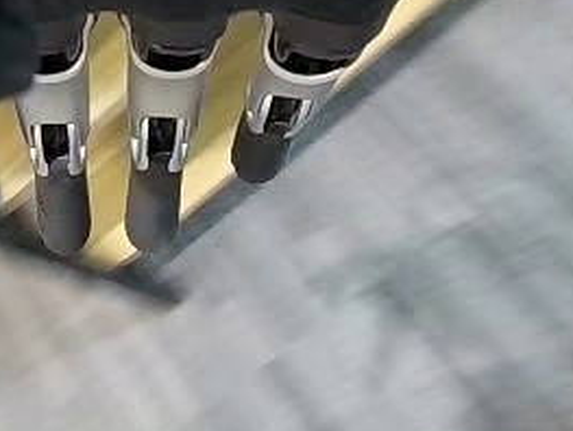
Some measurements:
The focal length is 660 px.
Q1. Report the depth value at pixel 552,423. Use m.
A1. 0.546

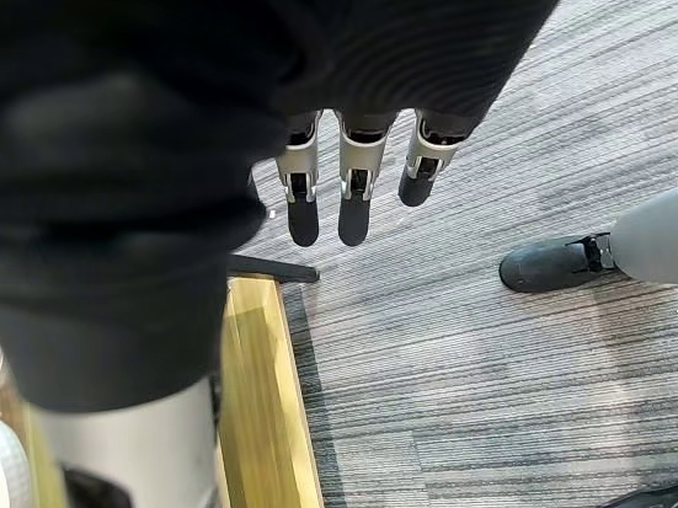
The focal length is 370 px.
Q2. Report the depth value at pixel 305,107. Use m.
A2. 0.075

